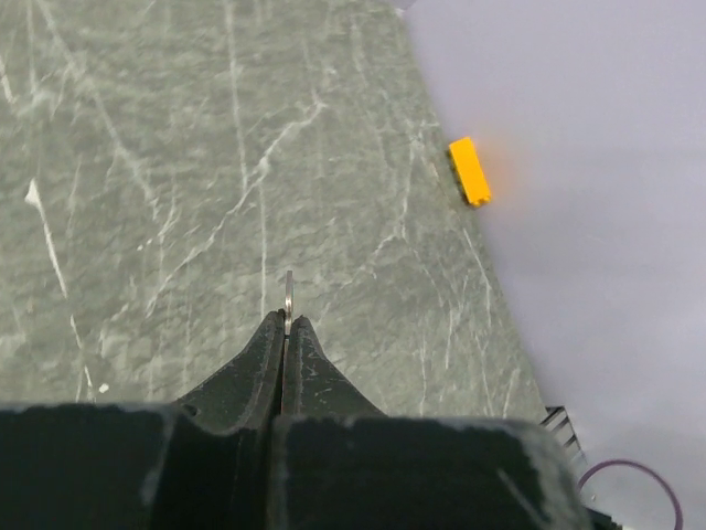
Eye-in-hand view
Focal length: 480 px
distance from camera to the small orange block at pixel (x=469, y=171) (millimeters)? Reply in plain English.
Answer: Depth: 746 millimeters.
How far is the small orange block at pixel (x=469, y=171) to the surface at (x=640, y=114) (millimeters)? Reply in plain English.
Answer: My estimate is 223 millimeters.
Work out how far the surface at (x=98, y=195) is from the camera's viewpoint. Report lengths in millimeters. Reply in plain English.
Answer: Estimated at 392 millimeters.
